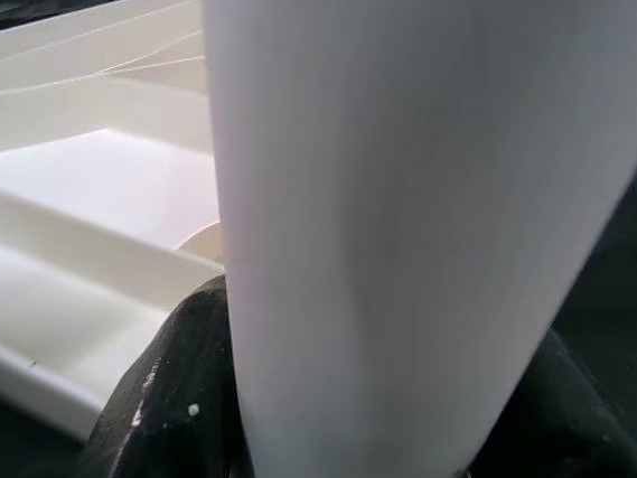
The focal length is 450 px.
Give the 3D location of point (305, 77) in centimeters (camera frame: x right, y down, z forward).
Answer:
(-0.1, -1.7, 4.8)

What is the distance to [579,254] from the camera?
0.057m

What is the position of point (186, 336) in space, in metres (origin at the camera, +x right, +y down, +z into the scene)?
(-0.019, 0.014, 0.063)

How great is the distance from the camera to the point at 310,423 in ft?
0.179

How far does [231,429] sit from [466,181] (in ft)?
0.145

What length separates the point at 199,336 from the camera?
63mm

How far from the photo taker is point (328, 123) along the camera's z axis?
0.050 meters

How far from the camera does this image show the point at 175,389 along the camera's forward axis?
56mm

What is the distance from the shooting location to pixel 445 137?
4.8 centimetres

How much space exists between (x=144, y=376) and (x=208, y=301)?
0.56 inches

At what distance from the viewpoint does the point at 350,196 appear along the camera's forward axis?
0.053m

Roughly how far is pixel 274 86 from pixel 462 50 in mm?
19

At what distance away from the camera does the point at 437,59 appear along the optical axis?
0.142ft

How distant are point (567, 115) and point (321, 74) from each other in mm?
25

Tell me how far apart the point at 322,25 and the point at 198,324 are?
0.142 feet

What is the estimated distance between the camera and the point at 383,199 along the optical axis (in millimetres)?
53

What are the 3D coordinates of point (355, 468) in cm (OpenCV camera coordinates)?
(0.4, 2.8, 5.5)

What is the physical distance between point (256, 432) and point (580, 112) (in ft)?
0.176
